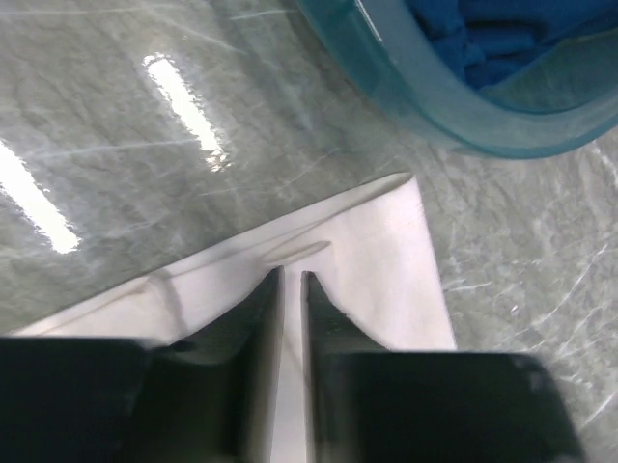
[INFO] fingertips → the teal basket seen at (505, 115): 93mm
